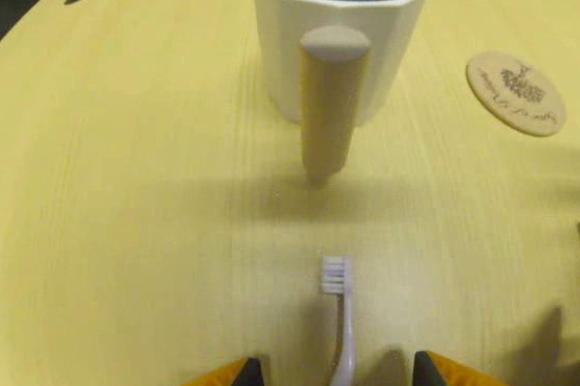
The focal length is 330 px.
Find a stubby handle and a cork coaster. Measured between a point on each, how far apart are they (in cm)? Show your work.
Stubby handle: pixel (336, 46), depth ~ 8.9 cm
Cork coaster: pixel (513, 88), depth ~ 22.3 cm
Difference across the image ~ 16.2 cm
Depth difference = 22.3 - 8.9 = 13.4 cm
Distance = sqrt(difference across the image**2 + depth difference**2) = sqrt(16.2**2 + 13.4**2) = 21.0 cm
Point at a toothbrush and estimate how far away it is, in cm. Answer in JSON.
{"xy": [336, 272], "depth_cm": 16.4}
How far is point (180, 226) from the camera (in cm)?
17.0
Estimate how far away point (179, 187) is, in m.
0.177
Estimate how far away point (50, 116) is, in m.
0.190
